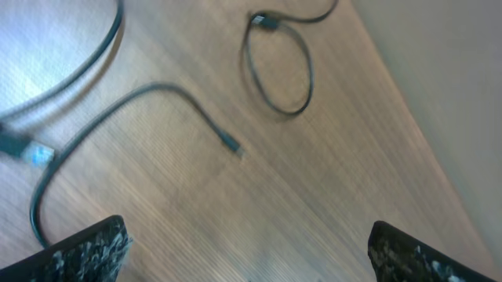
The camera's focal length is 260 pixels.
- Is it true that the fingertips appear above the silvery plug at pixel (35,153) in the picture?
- No.
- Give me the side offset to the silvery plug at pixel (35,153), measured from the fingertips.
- That's 13.5 centimetres to the left.
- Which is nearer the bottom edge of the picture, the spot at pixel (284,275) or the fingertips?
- The spot at pixel (284,275) is nearer the bottom of the picture than the fingertips.
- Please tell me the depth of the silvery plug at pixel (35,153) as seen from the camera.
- It's roughly 15.8 centimetres from the lens.
